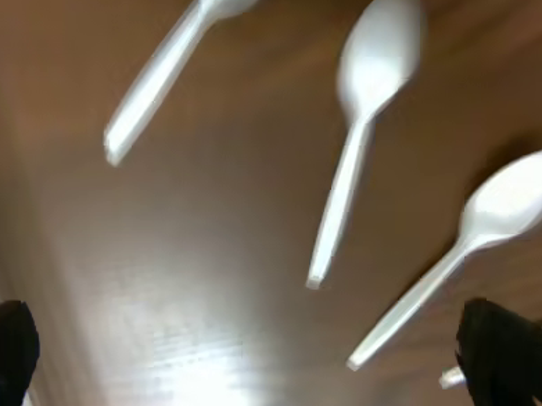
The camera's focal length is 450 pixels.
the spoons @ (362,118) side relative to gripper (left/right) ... right
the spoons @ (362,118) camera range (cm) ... 25.8
